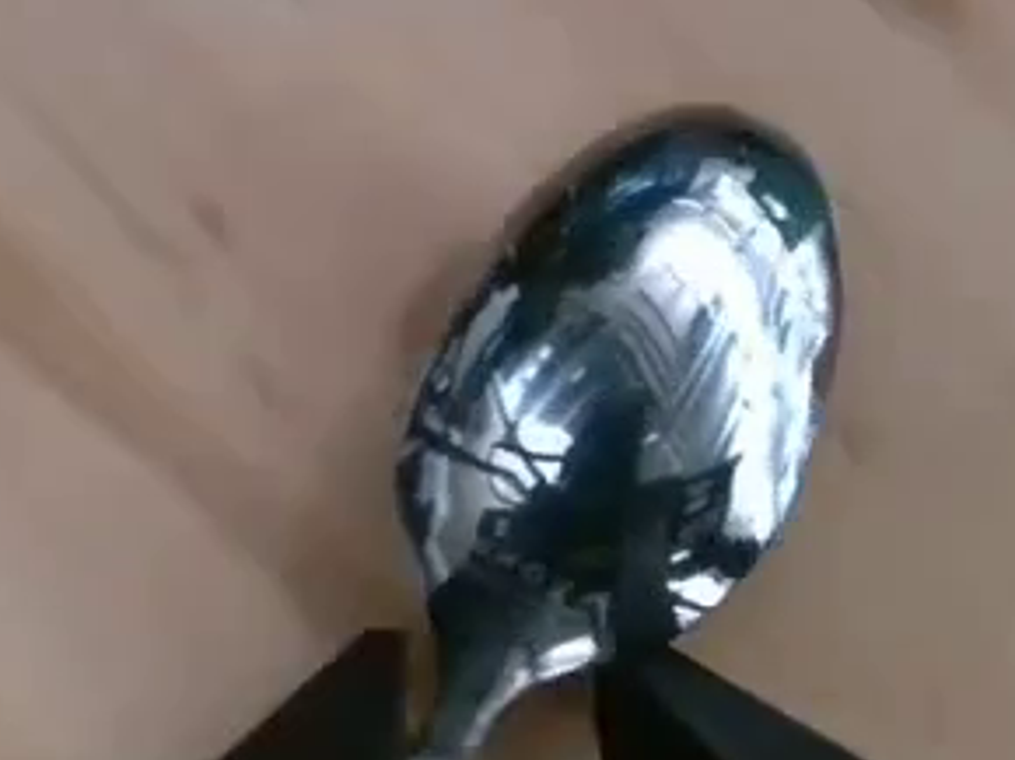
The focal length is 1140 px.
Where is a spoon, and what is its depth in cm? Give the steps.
Location: (614, 422)
Endpoints: (409, 423), (710, 608)
Size in the image = sqrt((710 - 409)**2 + (608 - 423)**2) = 353 px
Real size ~ 3.0 cm
Depth = focal length * real size / size in the image = 1140 * 3.0 / 353 = 9.7 cm
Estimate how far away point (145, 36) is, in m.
0.111
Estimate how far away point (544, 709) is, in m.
0.110
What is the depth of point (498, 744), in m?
0.112
